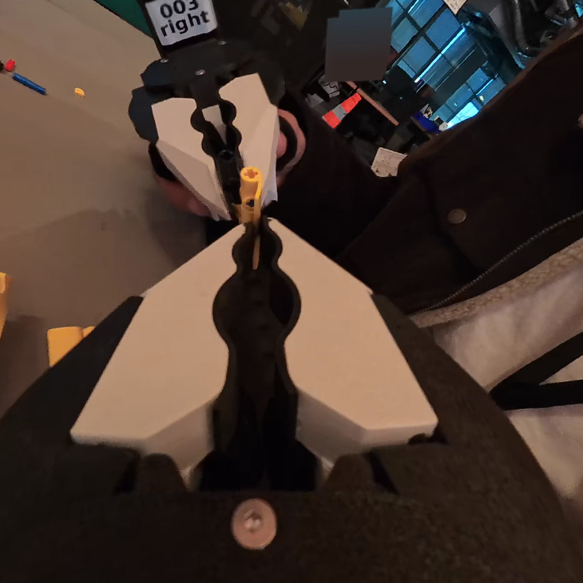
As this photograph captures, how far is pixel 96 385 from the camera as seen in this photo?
7.2cm

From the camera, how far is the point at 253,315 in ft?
0.870

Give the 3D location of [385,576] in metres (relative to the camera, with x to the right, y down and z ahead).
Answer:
(0.011, 0.033, 0.049)

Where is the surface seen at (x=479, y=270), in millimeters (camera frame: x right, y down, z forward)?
(150, -19, 319)

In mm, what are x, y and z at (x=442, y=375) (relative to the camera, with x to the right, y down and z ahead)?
(29, 16, 79)

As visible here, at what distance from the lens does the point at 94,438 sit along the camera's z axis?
0.064 metres

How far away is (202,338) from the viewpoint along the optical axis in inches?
3.26

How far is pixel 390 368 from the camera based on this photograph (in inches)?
3.14

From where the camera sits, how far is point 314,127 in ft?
1.057

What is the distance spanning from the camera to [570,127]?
29.0 centimetres

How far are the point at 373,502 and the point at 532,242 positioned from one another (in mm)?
284

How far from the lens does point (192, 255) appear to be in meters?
0.293

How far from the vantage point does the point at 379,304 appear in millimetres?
95
